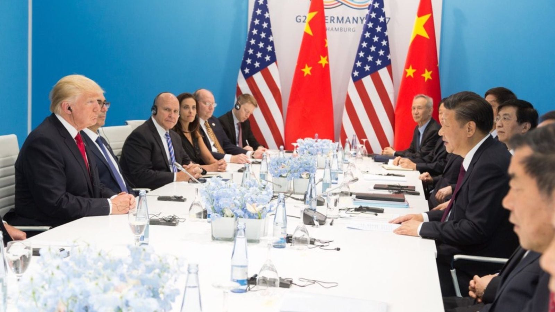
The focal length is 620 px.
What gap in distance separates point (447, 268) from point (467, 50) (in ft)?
15.7

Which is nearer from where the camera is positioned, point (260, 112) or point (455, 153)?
point (455, 153)

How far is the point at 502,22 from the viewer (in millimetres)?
7340

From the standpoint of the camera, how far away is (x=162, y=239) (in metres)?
2.75

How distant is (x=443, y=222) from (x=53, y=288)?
7.77ft

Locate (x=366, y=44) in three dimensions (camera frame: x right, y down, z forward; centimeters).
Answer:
(108, -136, 755)

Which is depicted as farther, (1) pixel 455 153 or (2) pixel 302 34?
(2) pixel 302 34

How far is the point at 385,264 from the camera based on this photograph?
2.48 m

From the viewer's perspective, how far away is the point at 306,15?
311 inches

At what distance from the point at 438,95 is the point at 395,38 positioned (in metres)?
0.93

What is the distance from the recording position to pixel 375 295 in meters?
2.07

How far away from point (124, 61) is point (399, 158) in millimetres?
3794

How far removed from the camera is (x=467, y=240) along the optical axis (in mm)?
3092

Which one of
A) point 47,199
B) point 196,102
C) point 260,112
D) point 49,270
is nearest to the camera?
point 49,270

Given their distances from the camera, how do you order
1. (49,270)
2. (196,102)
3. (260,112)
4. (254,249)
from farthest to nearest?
(260,112) > (196,102) > (254,249) > (49,270)

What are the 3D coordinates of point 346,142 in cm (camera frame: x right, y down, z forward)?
(79, -15, 720)

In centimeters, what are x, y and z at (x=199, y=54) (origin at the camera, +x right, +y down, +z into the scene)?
(-99, -130, 797)

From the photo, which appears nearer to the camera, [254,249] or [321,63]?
[254,249]

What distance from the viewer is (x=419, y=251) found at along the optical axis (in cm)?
274

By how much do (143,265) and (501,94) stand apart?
5.01 metres

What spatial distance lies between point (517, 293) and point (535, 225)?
0.69 metres

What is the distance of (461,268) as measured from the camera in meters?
3.16

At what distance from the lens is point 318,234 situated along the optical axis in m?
3.01
